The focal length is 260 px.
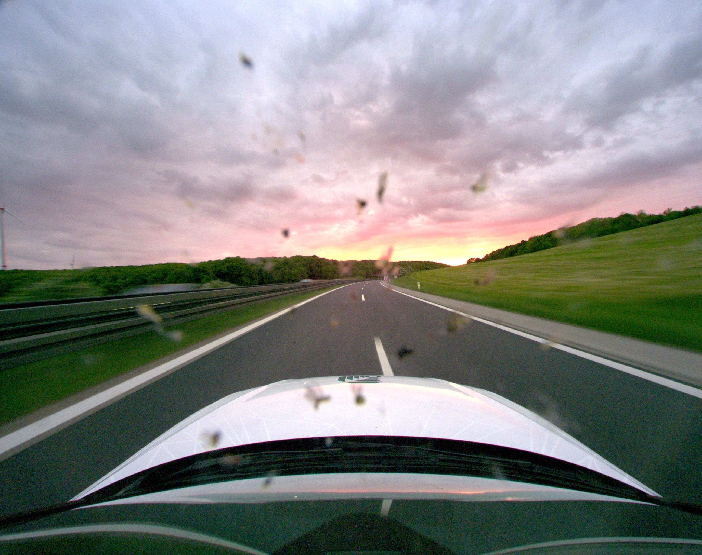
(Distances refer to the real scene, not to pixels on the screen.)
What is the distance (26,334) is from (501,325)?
11290 mm

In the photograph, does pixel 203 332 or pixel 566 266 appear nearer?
pixel 203 332

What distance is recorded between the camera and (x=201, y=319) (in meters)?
8.43

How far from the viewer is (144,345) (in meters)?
5.59

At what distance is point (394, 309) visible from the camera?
41.4 ft

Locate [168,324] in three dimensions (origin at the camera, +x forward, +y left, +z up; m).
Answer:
(5.95, 4.24, -1.08)

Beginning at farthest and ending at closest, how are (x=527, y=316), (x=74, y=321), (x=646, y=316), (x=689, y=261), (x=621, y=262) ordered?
(x=621, y=262) → (x=689, y=261) → (x=527, y=316) → (x=646, y=316) → (x=74, y=321)

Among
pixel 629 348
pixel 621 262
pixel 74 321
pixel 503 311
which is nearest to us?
pixel 629 348

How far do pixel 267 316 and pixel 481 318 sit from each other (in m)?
8.24

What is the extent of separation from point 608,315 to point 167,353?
36.8ft

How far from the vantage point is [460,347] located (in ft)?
18.7

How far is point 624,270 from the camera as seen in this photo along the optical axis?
26203 millimetres

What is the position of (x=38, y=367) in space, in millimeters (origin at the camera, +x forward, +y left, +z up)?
(4106, 4967, -1405)

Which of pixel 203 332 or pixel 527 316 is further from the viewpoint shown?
pixel 527 316

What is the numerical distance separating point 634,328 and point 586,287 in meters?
16.8

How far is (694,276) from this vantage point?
17.6 metres

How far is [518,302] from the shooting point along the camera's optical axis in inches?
463

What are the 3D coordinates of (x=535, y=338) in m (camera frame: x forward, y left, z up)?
(6.41, -4.38, -1.50)

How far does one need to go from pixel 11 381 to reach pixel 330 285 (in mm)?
34931

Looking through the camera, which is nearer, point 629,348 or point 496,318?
point 629,348

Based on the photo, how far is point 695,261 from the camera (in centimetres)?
2408

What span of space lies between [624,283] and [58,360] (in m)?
28.1

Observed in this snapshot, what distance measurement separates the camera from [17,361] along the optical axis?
330 cm
